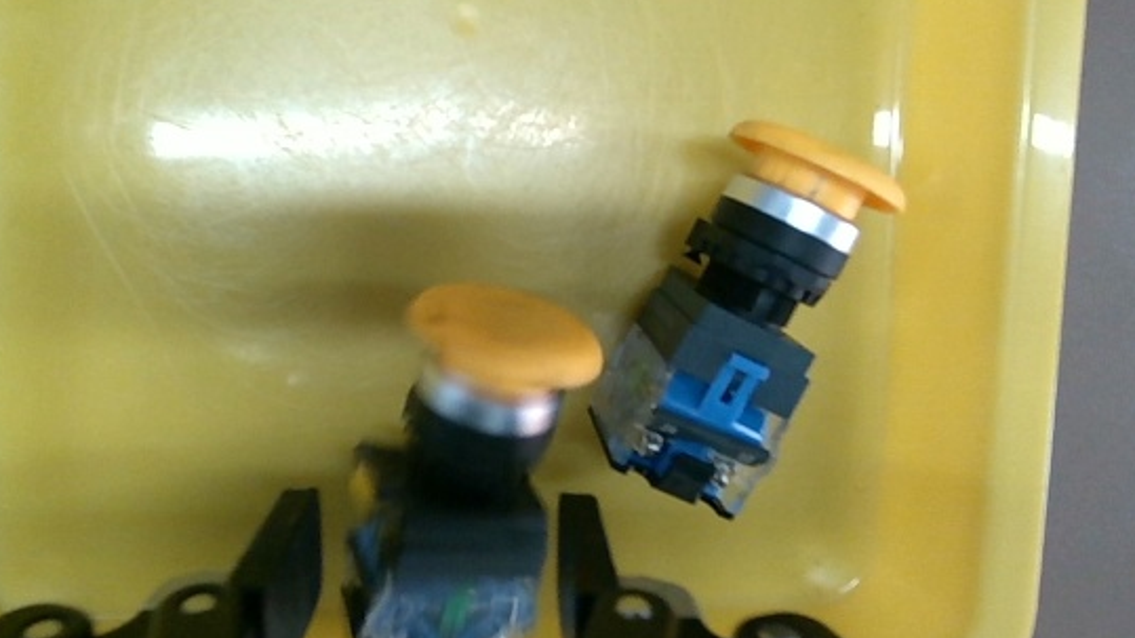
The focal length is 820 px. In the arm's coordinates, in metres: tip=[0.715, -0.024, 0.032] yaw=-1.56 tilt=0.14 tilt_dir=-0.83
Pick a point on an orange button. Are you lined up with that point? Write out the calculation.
Orange button: at (460, 474)
Where the gripper would land: (442, 539)
Offset right in the image: about 0.003 m
Offset up in the image: about 0.016 m
Image right, in the arm's axes = (cos(yaw), sin(yaw)) = (cos(-1.56), sin(-1.56)) = (0.011, -1.000)
Image up, in the arm's axes = (-sin(yaw), cos(yaw)) = (1.000, 0.011)
Move = offset right * image right + offset up * image up = 0.003 * (0.011, -1.000) + 0.016 * (1.000, 0.011) = (0.016, -0.003) m
Target = tip + move = (0.715, -0.024) + (0.016, -0.003) = (0.731, -0.027) m
Distance to move = sqrt(0.016^2 + (-0.003)^2) = 0.016 m
Lined up (within 0.02 m)? 0.016 < 0.02, so yes
